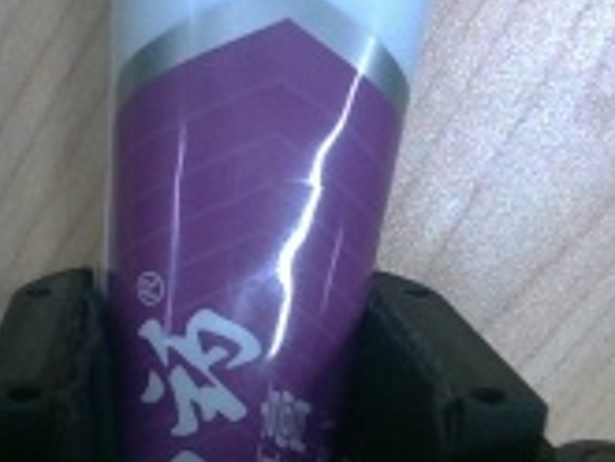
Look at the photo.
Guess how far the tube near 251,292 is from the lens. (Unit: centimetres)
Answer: Approx. 7.4 cm.
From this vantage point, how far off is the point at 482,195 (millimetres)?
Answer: Approx. 109 mm.
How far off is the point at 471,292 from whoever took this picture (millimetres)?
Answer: Approx. 110 mm.
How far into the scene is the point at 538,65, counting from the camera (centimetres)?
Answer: Approx. 10.8 cm.
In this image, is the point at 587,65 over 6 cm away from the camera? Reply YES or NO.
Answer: YES.
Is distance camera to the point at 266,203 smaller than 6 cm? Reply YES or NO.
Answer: NO.
